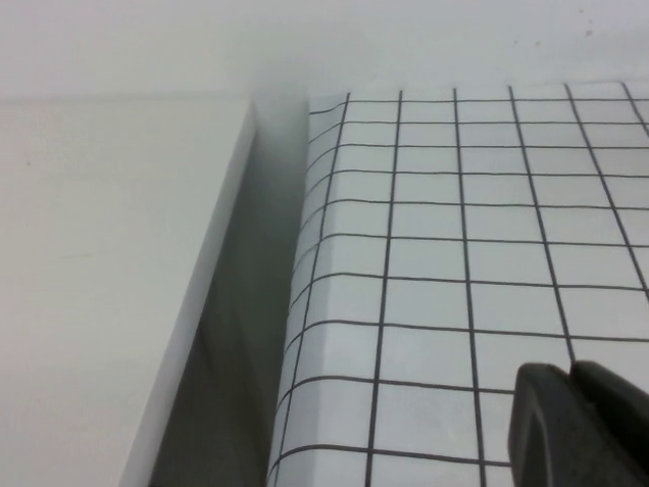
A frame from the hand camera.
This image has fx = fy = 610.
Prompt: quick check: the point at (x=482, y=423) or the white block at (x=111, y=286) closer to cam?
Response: point at (x=482, y=423)

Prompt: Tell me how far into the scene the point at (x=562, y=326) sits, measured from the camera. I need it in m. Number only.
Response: 0.343

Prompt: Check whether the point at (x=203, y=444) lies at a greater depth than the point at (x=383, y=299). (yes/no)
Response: Yes

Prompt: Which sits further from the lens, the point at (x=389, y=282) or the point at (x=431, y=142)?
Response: point at (x=431, y=142)

